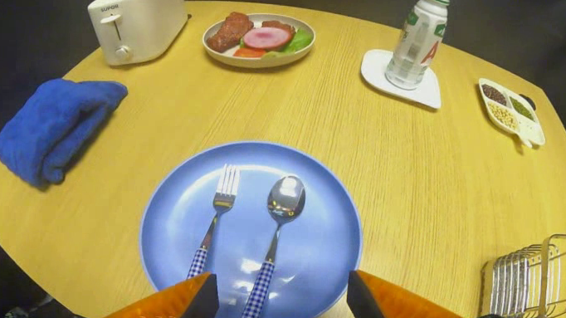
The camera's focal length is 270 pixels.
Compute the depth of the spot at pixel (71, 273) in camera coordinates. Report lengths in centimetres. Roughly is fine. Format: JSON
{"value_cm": 22}
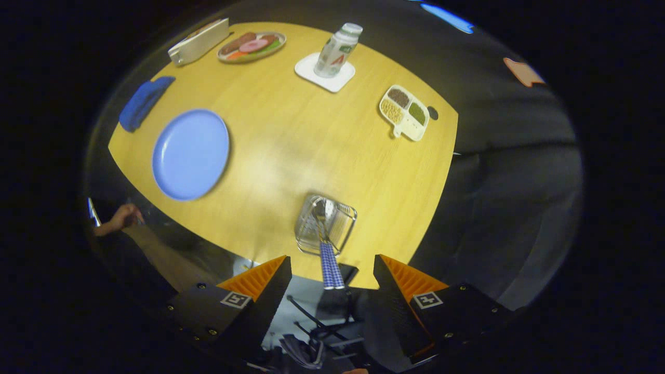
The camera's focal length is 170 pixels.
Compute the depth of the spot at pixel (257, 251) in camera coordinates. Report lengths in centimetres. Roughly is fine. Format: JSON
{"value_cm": 32}
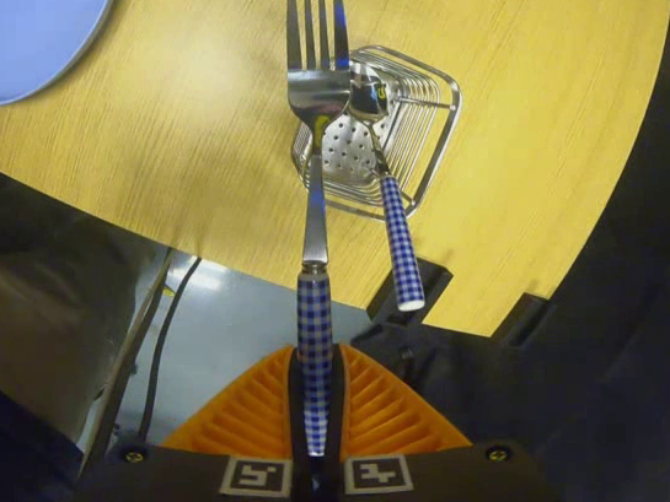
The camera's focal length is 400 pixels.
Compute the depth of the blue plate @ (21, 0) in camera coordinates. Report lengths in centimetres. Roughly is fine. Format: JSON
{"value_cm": 20}
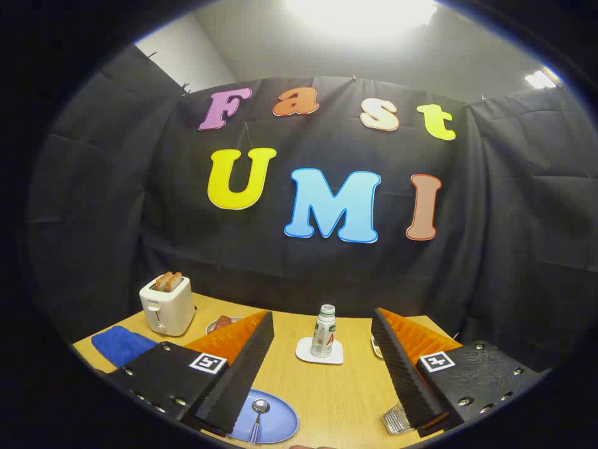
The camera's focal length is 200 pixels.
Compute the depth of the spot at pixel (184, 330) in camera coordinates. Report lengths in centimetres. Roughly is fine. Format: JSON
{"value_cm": 53}
